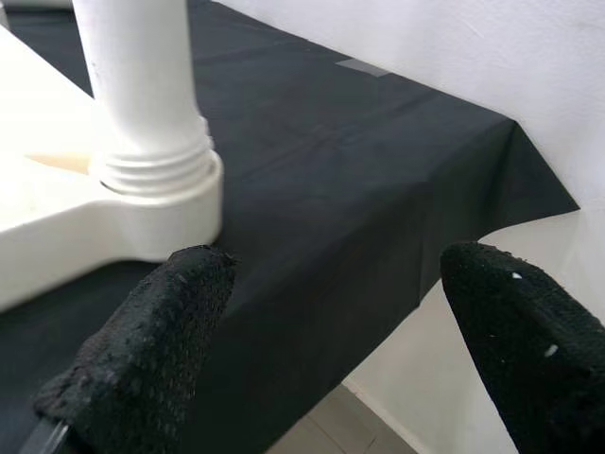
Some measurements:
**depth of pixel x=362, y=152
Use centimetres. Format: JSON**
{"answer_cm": 29.4}

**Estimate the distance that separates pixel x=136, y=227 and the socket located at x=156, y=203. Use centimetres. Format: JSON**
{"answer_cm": 1.6}

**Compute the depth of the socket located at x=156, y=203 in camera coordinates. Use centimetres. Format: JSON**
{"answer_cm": 16.7}

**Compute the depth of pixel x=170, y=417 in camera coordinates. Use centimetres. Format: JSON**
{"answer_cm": 6.7}

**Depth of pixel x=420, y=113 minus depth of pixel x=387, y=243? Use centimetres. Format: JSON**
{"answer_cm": 11.4}

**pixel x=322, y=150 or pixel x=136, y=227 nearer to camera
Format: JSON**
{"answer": "pixel x=136, y=227"}

